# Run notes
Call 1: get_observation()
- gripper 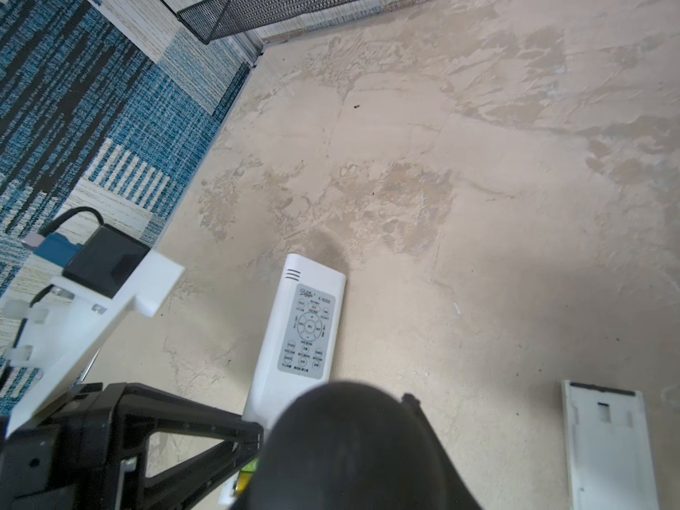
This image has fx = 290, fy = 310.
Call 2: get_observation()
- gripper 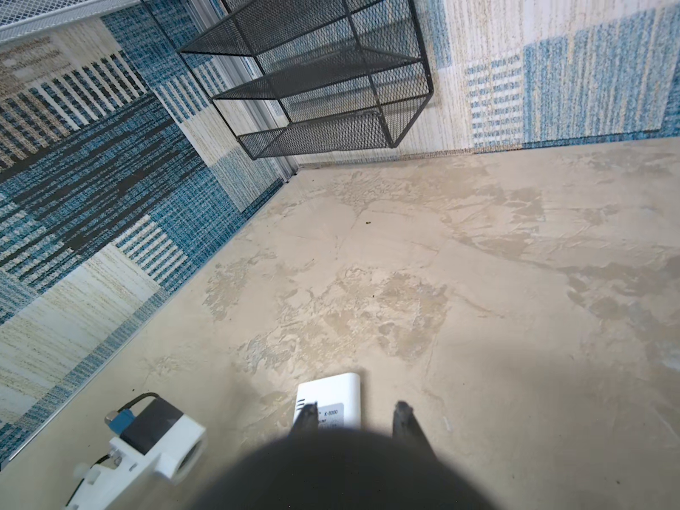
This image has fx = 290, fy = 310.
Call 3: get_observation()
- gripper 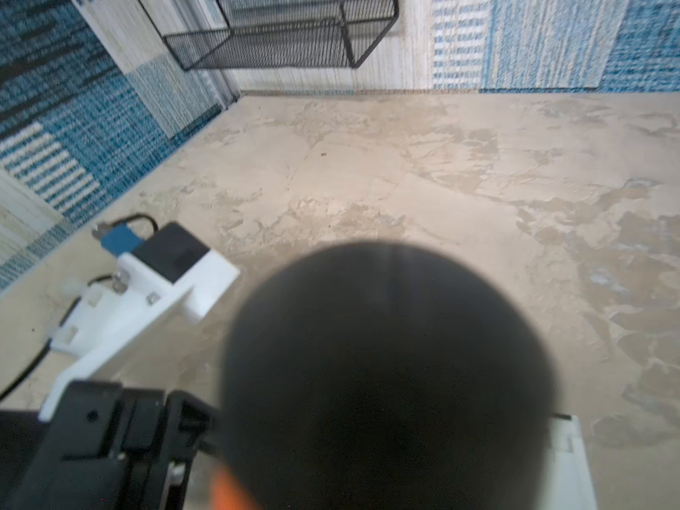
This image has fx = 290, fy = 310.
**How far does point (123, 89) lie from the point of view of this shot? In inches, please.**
19.3 in

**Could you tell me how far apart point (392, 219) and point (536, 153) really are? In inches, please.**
6.1 in

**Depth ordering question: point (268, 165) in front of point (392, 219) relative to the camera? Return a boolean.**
false

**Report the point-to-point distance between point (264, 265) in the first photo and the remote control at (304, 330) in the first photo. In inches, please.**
4.8 in

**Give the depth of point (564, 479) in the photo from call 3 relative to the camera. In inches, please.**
4.6 in

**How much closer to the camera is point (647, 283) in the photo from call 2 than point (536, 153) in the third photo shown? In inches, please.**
3.0 in

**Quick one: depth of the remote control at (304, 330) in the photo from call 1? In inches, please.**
8.7 in

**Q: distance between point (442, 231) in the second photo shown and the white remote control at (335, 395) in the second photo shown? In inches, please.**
7.7 in

